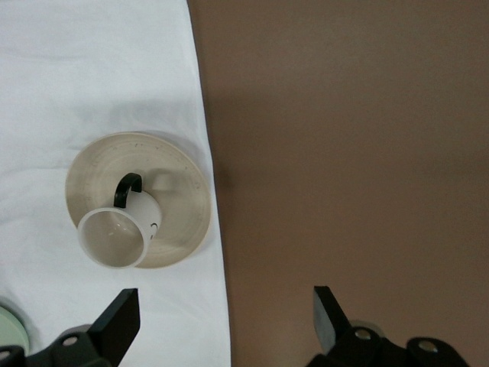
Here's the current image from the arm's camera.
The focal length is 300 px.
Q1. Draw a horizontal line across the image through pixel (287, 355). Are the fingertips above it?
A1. Yes.

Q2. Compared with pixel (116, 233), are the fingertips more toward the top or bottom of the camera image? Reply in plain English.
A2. The fingertips are nearer the bottom of the camera image than pixel (116, 233).

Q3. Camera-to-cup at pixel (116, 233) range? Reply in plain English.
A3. From where the picture was taken, the cup at pixel (116, 233) is about 46.2 centimetres away.

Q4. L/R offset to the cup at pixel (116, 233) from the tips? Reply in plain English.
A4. In the left-right direction, the cup at pixel (116, 233) is displaced from the claw by 19.0 centimetres left.

